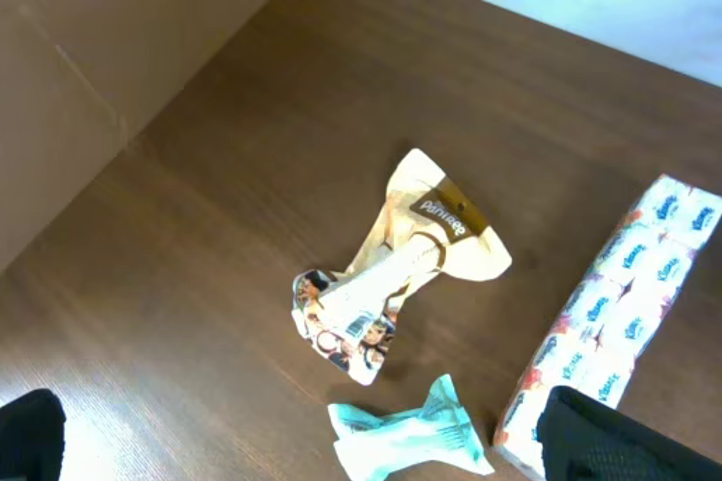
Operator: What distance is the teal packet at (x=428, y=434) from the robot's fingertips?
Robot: 30.2 cm
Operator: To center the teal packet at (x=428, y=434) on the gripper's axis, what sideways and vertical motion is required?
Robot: right 8.7 cm, down 21.7 cm
